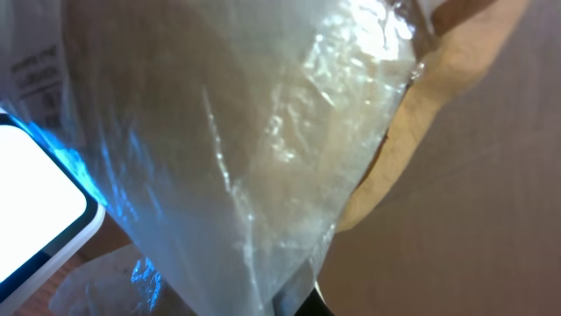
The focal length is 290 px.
[INFO] the spot at pixel [458, 118]-the spot at pixel [44, 179] closer to camera: the spot at pixel [44, 179]
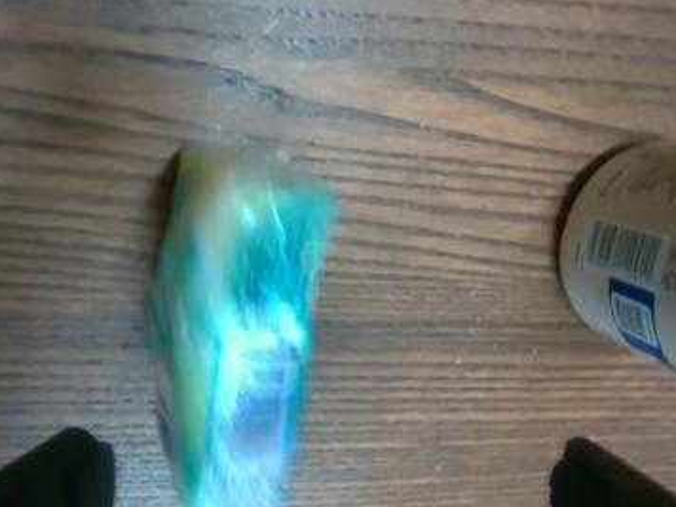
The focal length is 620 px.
[INFO] the spot at pixel [623, 141]-the spot at pixel [240, 211] closer to camera: the spot at pixel [240, 211]
